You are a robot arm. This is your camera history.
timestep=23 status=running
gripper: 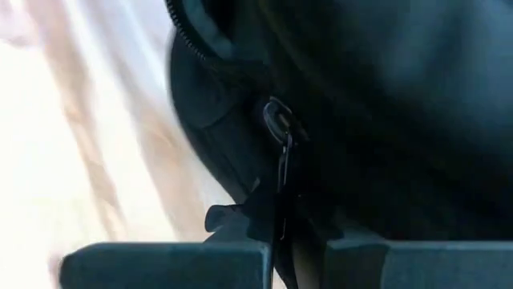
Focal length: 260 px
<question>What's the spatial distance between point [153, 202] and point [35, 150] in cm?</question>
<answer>10.7 cm</answer>
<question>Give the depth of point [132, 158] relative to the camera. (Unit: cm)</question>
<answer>20.6 cm</answer>
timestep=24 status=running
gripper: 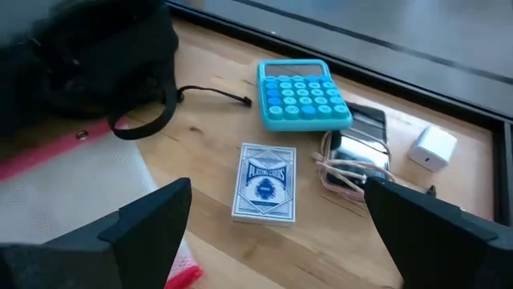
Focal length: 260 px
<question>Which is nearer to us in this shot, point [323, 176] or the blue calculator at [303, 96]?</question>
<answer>point [323, 176]</answer>
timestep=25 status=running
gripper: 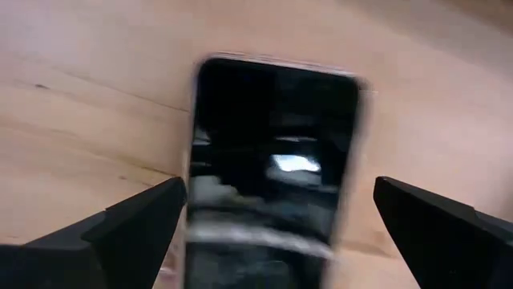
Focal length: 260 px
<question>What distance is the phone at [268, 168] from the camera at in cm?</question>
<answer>12.3 cm</answer>
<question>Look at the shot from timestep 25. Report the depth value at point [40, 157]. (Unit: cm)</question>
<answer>12.0 cm</answer>
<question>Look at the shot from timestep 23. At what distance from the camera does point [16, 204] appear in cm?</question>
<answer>19.3 cm</answer>
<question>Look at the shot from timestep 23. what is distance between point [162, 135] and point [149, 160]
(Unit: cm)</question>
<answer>2.3 cm</answer>
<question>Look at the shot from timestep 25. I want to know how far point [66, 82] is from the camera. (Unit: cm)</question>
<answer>11.0 cm</answer>
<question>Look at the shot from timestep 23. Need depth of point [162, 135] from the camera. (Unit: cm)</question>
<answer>21.2 cm</answer>
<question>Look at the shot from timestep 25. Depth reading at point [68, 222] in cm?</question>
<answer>13.3 cm</answer>
